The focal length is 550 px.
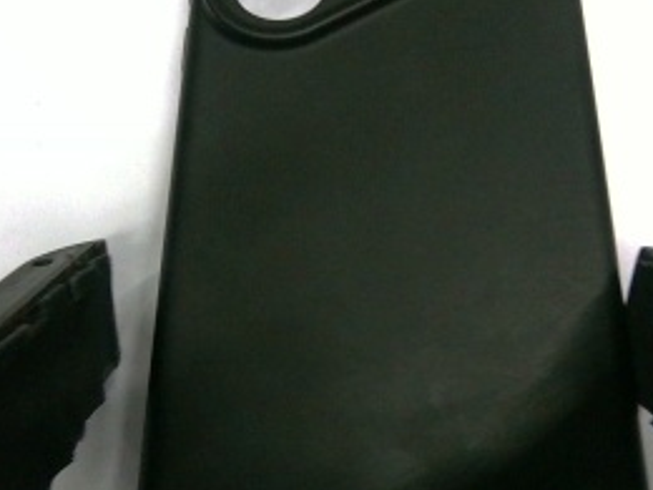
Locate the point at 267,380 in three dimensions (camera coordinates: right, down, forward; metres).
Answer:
(-0.009, 0.021, 0.084)

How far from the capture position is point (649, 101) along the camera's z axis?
113 mm

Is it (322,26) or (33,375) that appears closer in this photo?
(33,375)

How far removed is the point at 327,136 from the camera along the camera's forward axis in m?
0.10

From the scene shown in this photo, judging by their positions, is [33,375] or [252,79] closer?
[33,375]

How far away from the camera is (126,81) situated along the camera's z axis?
116 millimetres

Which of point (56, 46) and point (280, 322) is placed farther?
point (56, 46)

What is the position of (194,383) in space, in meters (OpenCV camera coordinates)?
(-0.021, 0.022, 0.085)

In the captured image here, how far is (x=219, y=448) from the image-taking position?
0.08 meters

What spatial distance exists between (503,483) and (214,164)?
6.8cm

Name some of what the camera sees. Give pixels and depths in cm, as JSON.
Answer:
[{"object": "black phone case", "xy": [388, 262], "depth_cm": 8.9}]

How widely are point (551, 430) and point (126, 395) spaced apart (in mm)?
67

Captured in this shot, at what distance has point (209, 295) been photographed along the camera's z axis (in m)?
0.09

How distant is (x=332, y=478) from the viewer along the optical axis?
8.0cm

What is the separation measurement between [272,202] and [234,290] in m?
0.02

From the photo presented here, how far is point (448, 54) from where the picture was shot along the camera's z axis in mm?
98

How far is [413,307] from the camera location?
0.09 m

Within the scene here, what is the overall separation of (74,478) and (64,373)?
0.073 ft
